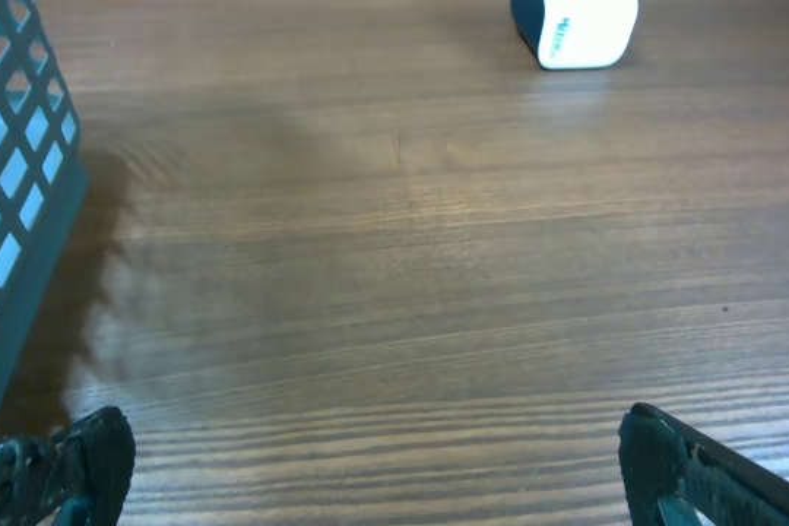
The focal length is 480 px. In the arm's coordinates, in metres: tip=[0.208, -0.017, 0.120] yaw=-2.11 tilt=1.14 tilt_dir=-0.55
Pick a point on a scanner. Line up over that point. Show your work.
Scanner: pixel (574, 29)
Going straight down, the gripper lands: below the image
Gap right in the image ≈ 0.179 m
Gap up in the image ≈ 0.396 m
Image right, in the arm's axes = (cos(yaw), sin(yaw)) = (cos(-2.11), sin(-2.11)) = (-0.513, -0.858)
Image up, in the arm's axes = (-sin(yaw), cos(yaw)) = (0.858, -0.513)
Move = gap right * image right + gap up * image up = 0.179 * (-0.513, -0.858) + 0.396 * (0.858, -0.513) = (0.248, -0.357) m
Target = tip + move = (0.208, -0.017) + (0.248, -0.357) = (0.456, -0.374) m
Length of the move = sqrt(0.248^2 + (-0.357)^2) = 0.435 m
Already lined up (within 0.02 m)? 0.435 >= 0.02, so no
